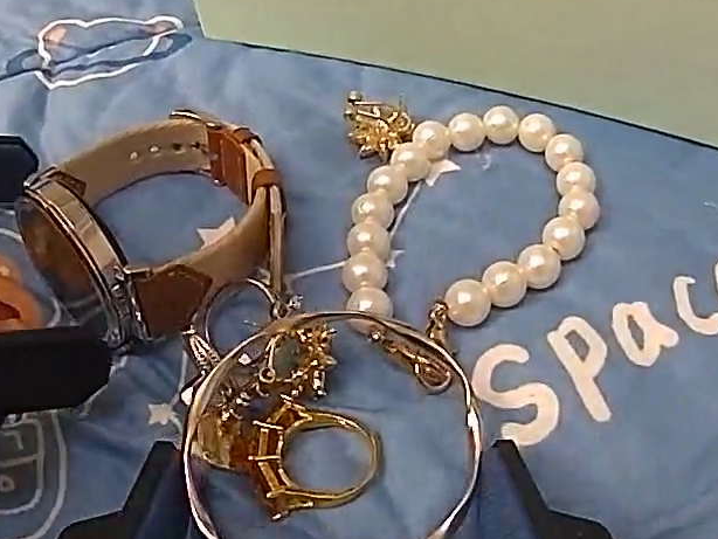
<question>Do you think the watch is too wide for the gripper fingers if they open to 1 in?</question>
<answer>Yes</answer>
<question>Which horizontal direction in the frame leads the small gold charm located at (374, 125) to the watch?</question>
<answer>Left</answer>
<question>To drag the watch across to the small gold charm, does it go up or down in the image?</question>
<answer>Up</answer>
